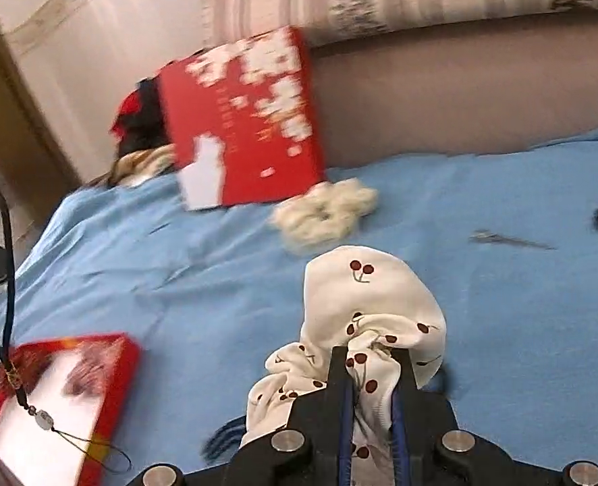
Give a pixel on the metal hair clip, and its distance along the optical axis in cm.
x=505, y=240, 37.1 cm
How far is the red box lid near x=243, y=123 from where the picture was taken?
~55.9 cm
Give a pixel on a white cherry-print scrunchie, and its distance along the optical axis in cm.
x=372, y=306, 12.5 cm
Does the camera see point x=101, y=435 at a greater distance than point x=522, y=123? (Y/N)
N
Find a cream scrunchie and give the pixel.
x=324, y=214
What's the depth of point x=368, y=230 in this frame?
~46.2 cm
